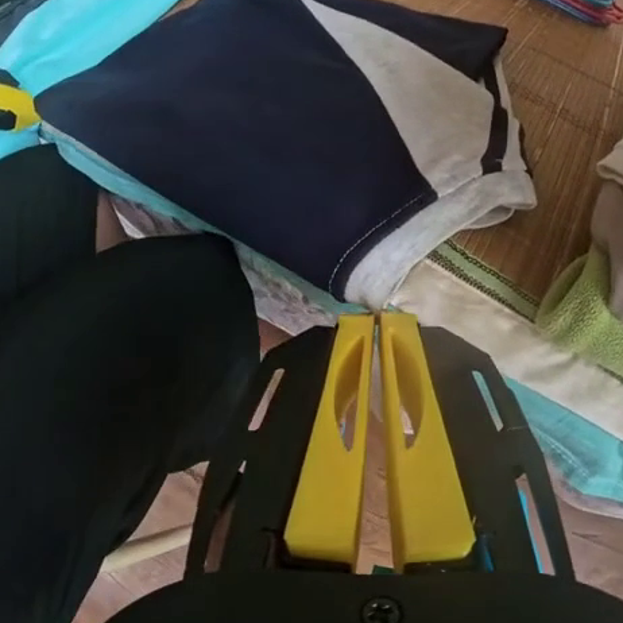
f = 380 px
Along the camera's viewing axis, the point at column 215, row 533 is 0.064 meters out.
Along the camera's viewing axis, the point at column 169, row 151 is 0.297 meters out.
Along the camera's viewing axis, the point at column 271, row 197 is 0.263 meters out.
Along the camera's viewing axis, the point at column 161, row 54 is 0.365 meters out.
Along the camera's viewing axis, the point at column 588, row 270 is 0.179 meters out.
